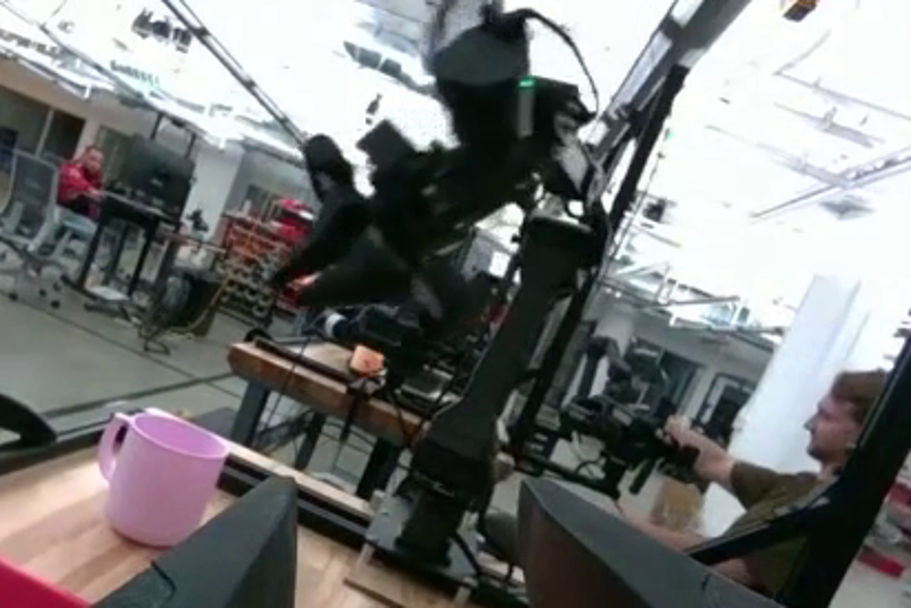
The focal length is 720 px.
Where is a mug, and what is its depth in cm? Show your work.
Location: (162, 456)
Edge pixels: (133, 540), (174, 418)
Size in pixels = √((174 - 133)² + (540 - 418)²) = 129 px
True size ≈ 11.3 cm
Distance from the camera = focal length · true size / size in pixels = 720 · 11.3 / 129 = 63.1 cm
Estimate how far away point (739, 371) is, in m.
4.736
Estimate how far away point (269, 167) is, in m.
5.388
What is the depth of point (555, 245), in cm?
74.2
